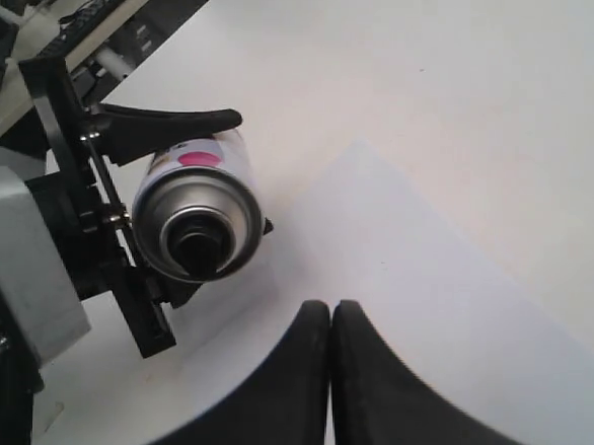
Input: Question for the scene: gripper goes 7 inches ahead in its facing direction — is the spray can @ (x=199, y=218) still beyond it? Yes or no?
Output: No.
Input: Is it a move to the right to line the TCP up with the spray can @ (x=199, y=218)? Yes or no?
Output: No.
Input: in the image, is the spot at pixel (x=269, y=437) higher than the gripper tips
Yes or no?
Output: No.
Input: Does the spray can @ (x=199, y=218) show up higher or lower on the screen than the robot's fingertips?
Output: Higher.
